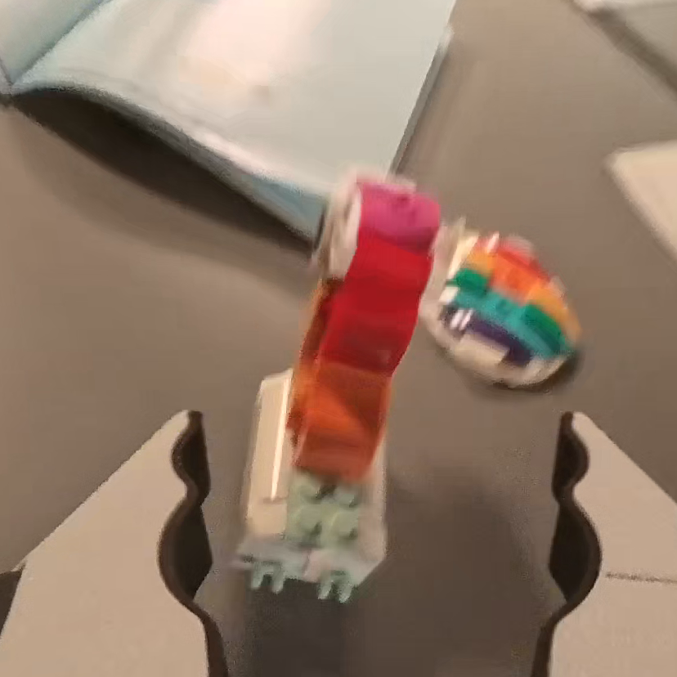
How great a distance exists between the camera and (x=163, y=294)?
0.21m

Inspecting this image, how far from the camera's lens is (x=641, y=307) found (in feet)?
0.90

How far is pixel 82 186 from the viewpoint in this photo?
0.22 metres

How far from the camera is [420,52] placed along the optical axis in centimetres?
29.8

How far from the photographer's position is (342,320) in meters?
0.13

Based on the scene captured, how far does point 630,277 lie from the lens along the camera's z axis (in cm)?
28.3

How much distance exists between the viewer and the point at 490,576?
0.585 ft

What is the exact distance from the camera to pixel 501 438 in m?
0.21

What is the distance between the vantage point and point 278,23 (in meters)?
0.27
